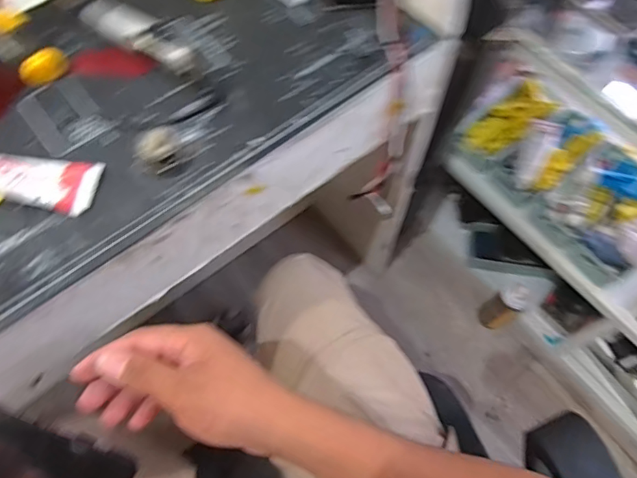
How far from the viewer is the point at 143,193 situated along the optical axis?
0.456 m

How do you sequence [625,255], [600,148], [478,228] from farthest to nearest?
[478,228]
[600,148]
[625,255]

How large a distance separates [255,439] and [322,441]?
0.045 meters

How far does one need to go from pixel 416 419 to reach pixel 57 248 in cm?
40.2

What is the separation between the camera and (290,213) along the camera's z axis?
1.310 metres

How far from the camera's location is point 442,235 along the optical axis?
1.235m

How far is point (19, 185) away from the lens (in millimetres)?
438

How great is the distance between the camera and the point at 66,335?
0.474 metres

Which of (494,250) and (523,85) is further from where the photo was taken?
(494,250)

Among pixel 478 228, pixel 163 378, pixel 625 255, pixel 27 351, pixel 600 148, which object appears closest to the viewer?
pixel 163 378

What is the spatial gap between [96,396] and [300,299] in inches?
11.78

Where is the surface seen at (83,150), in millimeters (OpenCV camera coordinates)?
(-230, -88, 480)

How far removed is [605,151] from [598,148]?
3.2 centimetres

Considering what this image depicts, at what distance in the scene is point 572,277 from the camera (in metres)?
0.927

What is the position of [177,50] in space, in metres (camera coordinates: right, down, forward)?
(-0.142, -0.192, 0.487)

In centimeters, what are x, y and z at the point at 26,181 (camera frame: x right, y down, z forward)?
(-26.0, -5.2, 43.9)

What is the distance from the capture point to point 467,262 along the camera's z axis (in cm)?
120.9

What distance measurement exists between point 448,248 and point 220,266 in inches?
22.87

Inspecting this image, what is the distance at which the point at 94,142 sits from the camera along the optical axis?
0.484m

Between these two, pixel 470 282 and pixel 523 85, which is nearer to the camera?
pixel 523 85

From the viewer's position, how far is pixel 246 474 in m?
0.611

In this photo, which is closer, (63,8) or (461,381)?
(63,8)

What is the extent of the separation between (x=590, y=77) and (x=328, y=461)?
1186 mm
